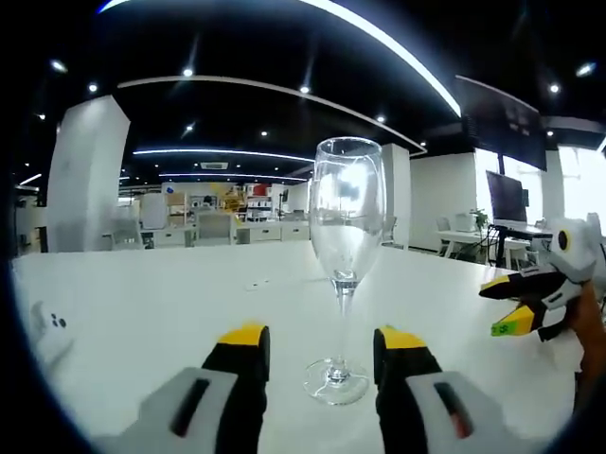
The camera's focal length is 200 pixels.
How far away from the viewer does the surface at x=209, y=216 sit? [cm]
194.8 centimeters
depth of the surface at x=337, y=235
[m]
0.125 meters
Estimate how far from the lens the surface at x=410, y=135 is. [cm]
374.5 centimeters
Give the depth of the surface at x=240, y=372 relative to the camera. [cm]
5.9 centimeters
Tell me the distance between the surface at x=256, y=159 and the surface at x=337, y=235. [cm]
563.2 centimeters
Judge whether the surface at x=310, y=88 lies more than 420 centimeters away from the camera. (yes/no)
no
